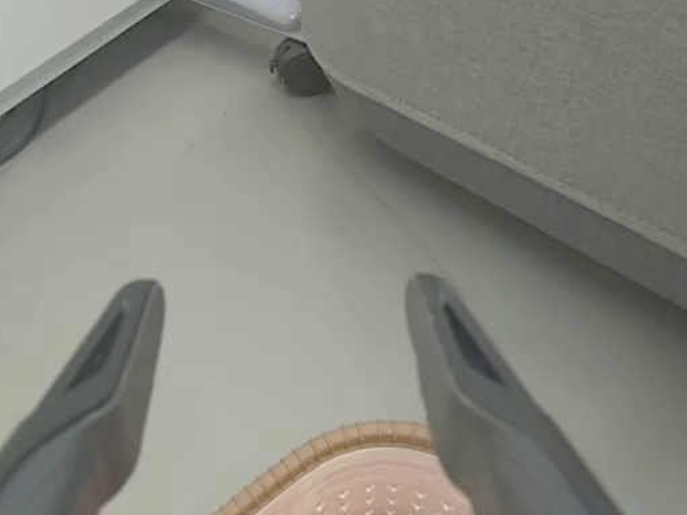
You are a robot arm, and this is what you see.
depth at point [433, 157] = 49.9 cm
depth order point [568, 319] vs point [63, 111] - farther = point [63, 111]
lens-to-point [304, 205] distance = 57.4 cm
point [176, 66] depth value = 69.1 cm
